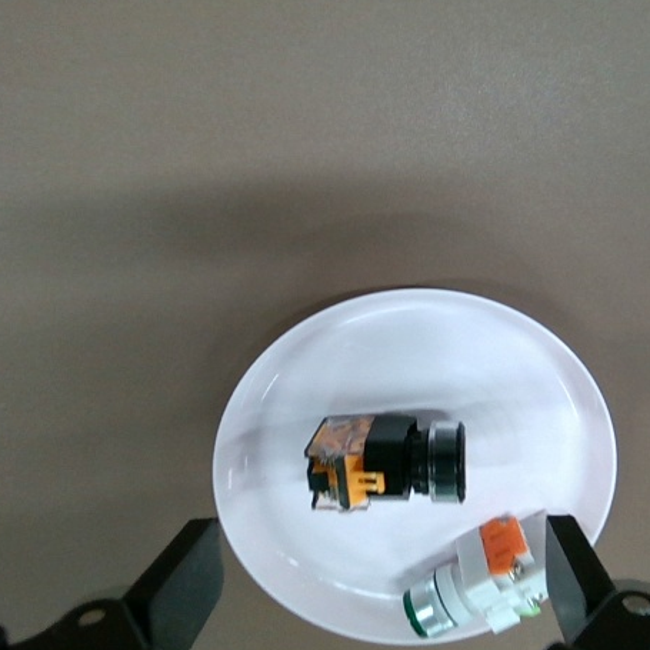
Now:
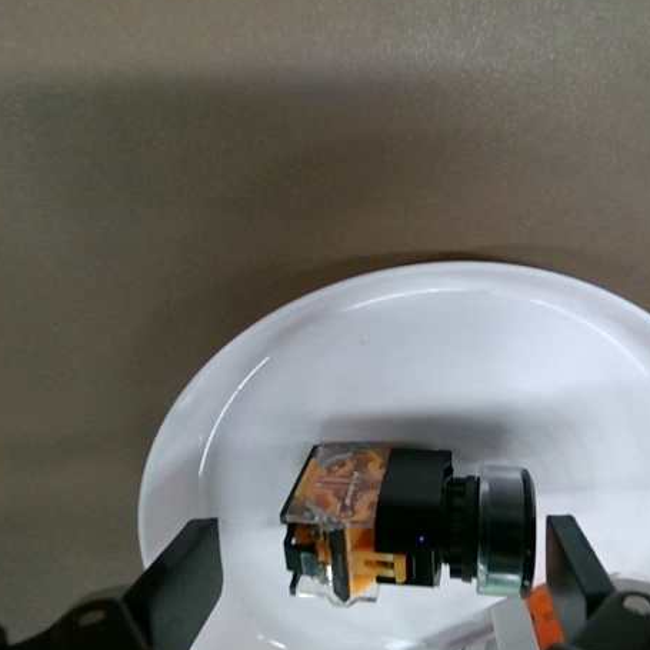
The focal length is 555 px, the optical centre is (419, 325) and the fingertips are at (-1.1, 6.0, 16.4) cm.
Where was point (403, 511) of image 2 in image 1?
[381, 446]
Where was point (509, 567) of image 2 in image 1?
[448, 482]
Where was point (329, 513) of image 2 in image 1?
[334, 450]
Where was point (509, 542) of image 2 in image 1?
[447, 465]
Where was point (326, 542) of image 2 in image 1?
[333, 469]
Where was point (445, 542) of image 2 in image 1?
[407, 464]
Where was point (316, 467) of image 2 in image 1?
[326, 429]
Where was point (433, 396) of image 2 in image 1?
[402, 380]
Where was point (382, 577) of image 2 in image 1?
[369, 491]
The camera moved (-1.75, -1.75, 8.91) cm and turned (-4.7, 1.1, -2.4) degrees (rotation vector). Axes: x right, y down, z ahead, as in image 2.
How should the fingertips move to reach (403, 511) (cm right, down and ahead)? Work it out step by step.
Match in image 1: (381, 446)
Lens distortion: small
With the camera's turn undone = (381, 446) rotated by (4.7, -1.1, 2.4) degrees = (367, 397)
Disparity in y = 397 - 511 = -114 px
Pixels from centre = 397 - 325 = 72 px
Depth = (focal length * move down - pixels from centre * move ahead) / disparity = (555 * (-1.75) - 72 * 8.91) / (-114) = (-971.25 - 641.52) / (-114) = -1612.77 / (-114) = 14.1 cm
Right of the camera = (x - centre x) * depth / focal length = (403 - 419) * 14.1 / 555 = -0.4 cm
Down from the camera = (y - centre y) * depth / focal length = (511 - 325) * 14.1 / 555 = 4.7 cm
From the fingertips = (right, down, depth) - fingertips = (-0.4, 4.7, 14.1) - (-1.1, 6.0, 16.4) = (0.7, -1.3, -2.3) cm
Between the fingers? maybe
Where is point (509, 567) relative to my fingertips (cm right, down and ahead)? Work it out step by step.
Match in image 1: (448, 482)
Lens distortion: small
With the camera's turn undone = (448, 482) rotated by (4.7, -1.1, 2.4) degrees = (431, 435)
Disparity in y = 435 - 567 = -132 px
Pixels from centre = 435 - 325 = 110 px
Depth = (focal length * move down - pixels from centre * move ahead) / disparity = (555 * (-1.75) - 110 * 8.91) / (-132) = (-971.25 - 980.1) / (-132) = -1951.35 / (-132) = 14.8 cm
Right of the camera = (x - centre x) * depth / focal length = (509 - 419) * 14.8 / 555 = 2.4 cm
Down from the camera = (y - centre y) * depth / focal length = (567 - 325) * 14.8 / 555 = 6.5 cm
From the fingertips = (right, down, depth) - fingertips = (2.4, 6.5, 14.8) - (-1.1, 6.0, 16.4) = (3.5, 0.5, -1.6) cm
Between the fingers? maybe
